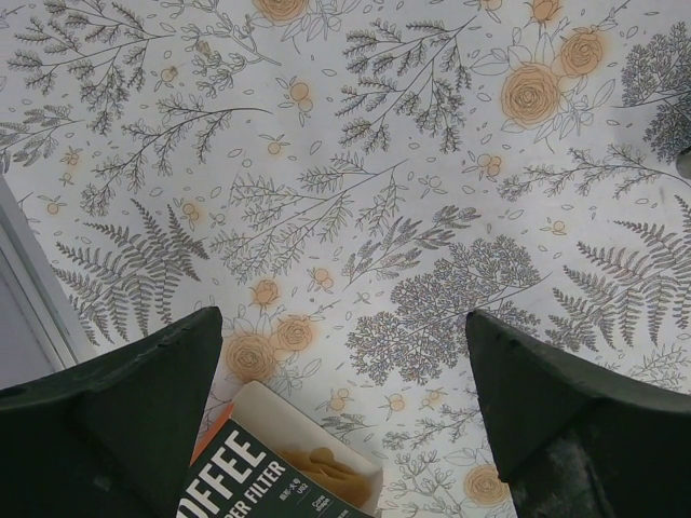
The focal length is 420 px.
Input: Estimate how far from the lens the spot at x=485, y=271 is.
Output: 30.9 cm
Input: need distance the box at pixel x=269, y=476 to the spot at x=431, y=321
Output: 15.8 cm
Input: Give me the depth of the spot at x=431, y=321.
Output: 31.9 cm
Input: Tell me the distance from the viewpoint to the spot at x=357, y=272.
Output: 31.4 cm
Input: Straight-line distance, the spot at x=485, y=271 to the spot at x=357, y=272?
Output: 9.4 cm
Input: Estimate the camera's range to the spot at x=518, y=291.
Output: 31.1 cm
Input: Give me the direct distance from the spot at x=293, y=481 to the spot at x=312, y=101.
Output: 25.9 cm
